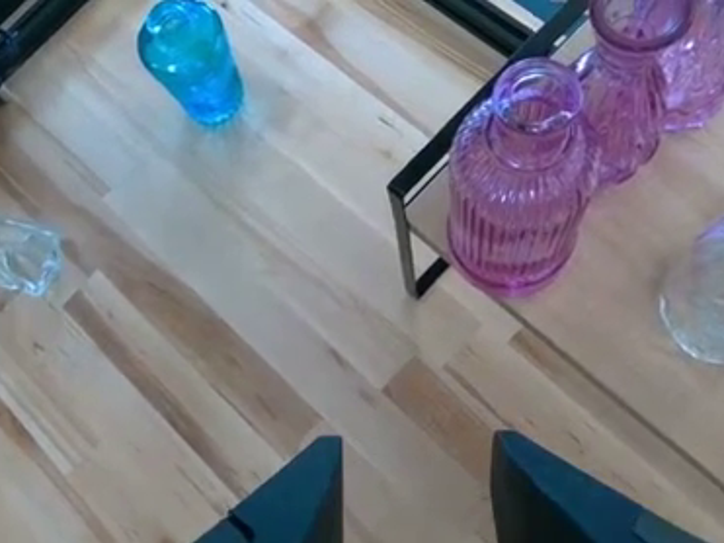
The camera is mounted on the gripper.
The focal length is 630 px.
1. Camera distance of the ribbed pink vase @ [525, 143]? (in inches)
8.8 in
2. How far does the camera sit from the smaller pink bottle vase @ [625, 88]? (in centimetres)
25.8 cm
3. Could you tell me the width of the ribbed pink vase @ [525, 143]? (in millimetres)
55 mm
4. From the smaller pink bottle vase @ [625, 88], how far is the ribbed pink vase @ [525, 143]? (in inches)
2.7 in
